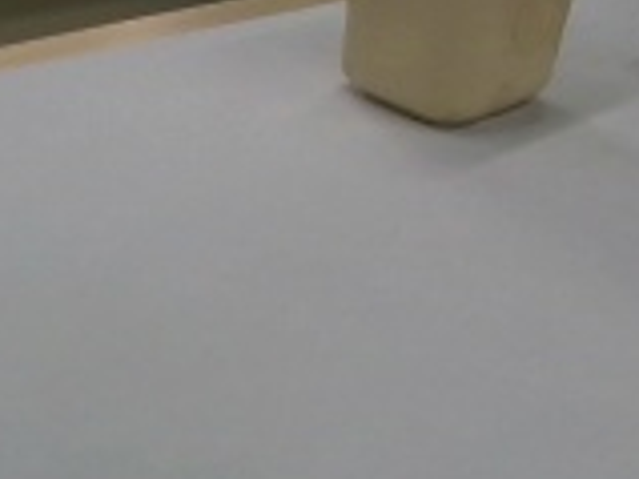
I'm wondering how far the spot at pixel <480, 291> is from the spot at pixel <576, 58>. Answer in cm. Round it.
25 cm

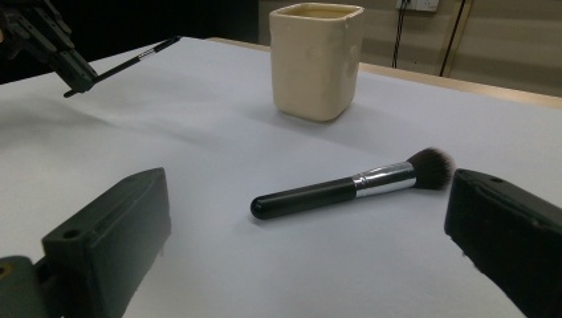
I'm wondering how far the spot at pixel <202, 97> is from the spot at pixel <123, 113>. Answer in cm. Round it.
10 cm

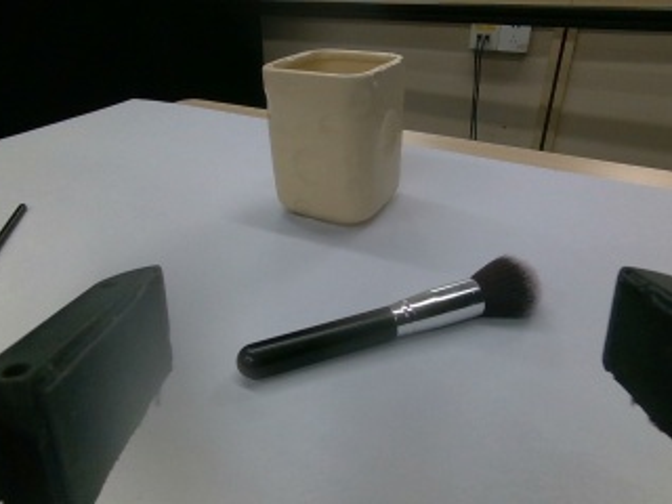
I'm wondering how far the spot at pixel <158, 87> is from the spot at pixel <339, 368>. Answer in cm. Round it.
128 cm

